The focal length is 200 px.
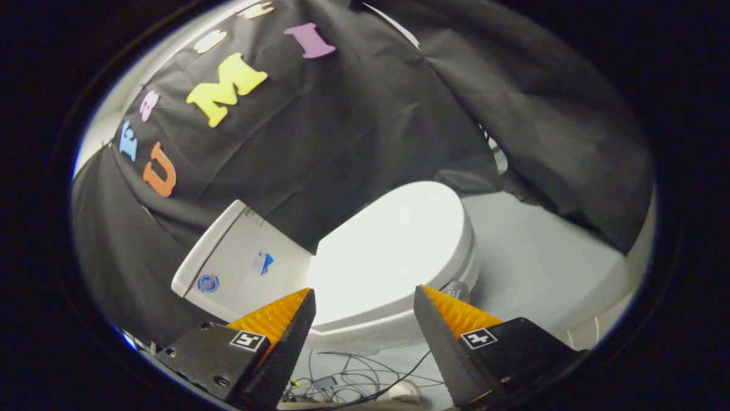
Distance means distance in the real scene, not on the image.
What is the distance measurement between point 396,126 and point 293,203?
28.98 inches

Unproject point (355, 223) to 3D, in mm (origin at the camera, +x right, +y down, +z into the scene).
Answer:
(-25, 56, 536)

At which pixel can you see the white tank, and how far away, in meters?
[244, 265], 0.403 meters

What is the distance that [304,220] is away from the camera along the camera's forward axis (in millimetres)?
1138

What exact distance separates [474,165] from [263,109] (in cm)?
113.0

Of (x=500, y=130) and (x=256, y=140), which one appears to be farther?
(x=256, y=140)

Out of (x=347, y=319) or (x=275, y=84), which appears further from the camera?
(x=275, y=84)

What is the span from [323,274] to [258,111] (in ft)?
2.84

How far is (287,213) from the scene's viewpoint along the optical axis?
42.78 inches

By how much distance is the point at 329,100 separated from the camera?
81.5 cm

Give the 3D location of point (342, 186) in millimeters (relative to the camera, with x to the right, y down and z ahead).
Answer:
(-125, -122, 1080)

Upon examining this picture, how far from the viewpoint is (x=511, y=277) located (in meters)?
0.50

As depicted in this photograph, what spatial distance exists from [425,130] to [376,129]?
25.4 cm

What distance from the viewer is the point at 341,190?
1.09m

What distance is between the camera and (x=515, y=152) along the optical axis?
58.9cm

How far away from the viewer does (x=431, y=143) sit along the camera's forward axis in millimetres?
973

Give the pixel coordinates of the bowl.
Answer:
[361,332]

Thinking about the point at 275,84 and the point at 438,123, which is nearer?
the point at 275,84

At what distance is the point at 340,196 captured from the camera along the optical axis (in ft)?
3.64

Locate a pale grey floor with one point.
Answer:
[545,259]
